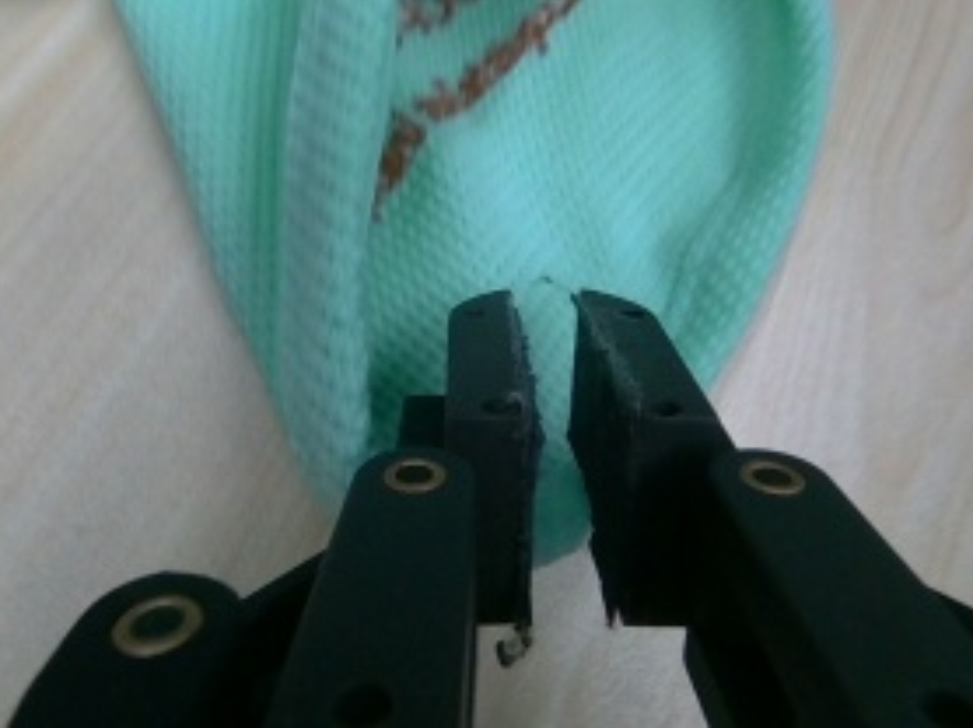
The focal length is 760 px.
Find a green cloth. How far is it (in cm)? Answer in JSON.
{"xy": [491, 82], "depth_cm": 12.6}
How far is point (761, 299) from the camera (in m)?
0.131
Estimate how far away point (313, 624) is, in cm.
5.2
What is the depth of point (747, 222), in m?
0.135
